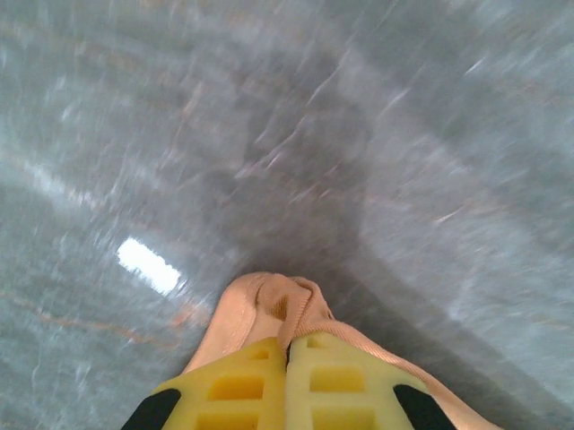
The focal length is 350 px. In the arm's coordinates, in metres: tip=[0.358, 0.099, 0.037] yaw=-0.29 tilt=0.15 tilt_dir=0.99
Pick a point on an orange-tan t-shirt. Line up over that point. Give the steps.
Orange-tan t-shirt: at (273, 305)
Where the gripper would land: (285, 315)
Gap right in the image ≈ -0.003 m
Gap up in the image ≈ 0.003 m
Image right, in the arm's axes = (cos(yaw), sin(yaw)) = (cos(-0.29), sin(-0.29)) = (0.958, -0.286)
Image up, in the arm's axes = (-sin(yaw), cos(yaw)) = (0.286, 0.958)
Move = gap right * image right + gap up * image up = -0.003 * (0.958, -0.286) + 0.003 * (0.286, 0.958) = (-0.002, 0.004) m
New position = tip + move = (0.358, 0.099) + (-0.002, 0.004) = (0.356, 0.103) m
Distance to move = sqrt((-0.002)^2 + 0.004^2) = 0.004 m
Lined up already (within 0.02 m)? 0.004 < 0.02, so yes
